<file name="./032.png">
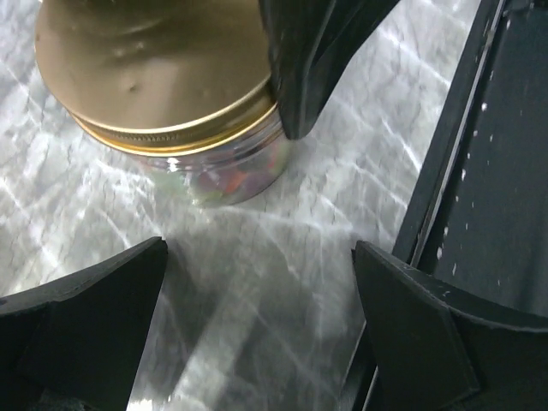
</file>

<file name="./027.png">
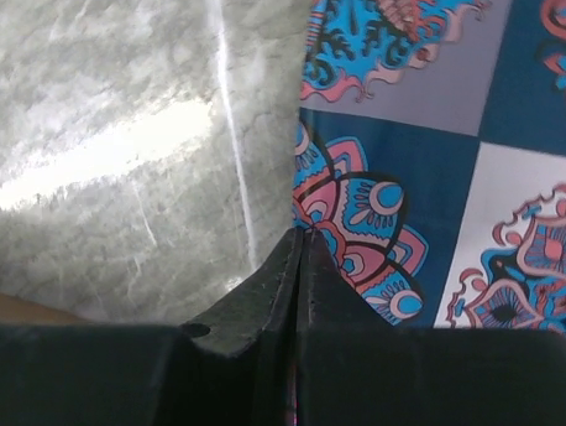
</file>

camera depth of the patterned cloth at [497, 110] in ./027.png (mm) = 142
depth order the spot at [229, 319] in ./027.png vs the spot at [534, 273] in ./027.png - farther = spot at [534, 273] in ./027.png
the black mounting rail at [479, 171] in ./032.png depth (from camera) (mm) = 164
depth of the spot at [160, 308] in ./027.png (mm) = 166
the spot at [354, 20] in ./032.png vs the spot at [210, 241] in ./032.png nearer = spot at [354, 20] in ./032.png
